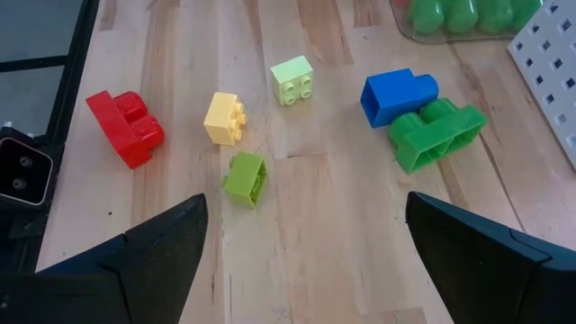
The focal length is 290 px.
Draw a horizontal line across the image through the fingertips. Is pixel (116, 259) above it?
no

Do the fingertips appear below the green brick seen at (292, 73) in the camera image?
yes

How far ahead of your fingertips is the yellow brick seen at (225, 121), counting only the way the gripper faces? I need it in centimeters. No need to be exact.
approx. 13 cm

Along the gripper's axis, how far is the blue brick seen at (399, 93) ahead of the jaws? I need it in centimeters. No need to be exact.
approx. 14 cm

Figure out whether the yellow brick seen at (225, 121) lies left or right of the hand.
left

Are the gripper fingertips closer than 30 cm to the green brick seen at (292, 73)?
yes

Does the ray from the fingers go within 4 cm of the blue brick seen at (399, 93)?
no

